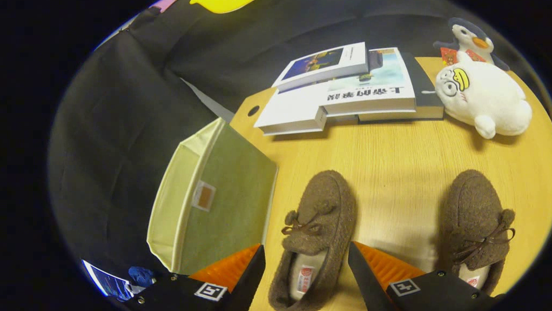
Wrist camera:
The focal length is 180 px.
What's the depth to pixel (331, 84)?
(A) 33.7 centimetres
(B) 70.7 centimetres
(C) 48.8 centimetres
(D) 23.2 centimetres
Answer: (A) 33.7 centimetres
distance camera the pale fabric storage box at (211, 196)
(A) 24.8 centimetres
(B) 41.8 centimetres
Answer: (A) 24.8 centimetres
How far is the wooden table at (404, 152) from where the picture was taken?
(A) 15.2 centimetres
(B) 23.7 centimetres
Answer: (B) 23.7 centimetres
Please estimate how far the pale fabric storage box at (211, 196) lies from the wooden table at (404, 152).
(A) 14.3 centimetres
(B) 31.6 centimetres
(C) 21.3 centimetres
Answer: (B) 31.6 centimetres
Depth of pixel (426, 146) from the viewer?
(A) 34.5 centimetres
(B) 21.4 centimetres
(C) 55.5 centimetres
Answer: (B) 21.4 centimetres
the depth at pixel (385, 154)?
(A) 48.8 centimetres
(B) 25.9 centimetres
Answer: (B) 25.9 centimetres
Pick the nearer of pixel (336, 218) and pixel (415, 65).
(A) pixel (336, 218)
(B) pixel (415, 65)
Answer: (A) pixel (336, 218)
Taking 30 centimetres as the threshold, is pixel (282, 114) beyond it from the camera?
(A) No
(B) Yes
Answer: (B) Yes
